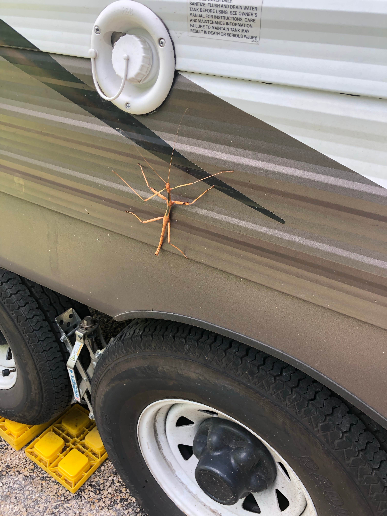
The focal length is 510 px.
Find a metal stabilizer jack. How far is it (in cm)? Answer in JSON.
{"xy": [81, 340], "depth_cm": 105.2}
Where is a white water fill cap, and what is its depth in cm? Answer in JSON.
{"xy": [135, 58], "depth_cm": 64.8}
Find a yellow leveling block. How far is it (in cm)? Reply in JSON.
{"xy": [69, 449], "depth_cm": 119.2}
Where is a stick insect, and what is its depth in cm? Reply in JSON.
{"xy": [166, 198], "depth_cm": 72.6}
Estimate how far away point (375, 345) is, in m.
0.636
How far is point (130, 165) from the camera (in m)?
0.742
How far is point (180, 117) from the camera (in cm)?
67.1
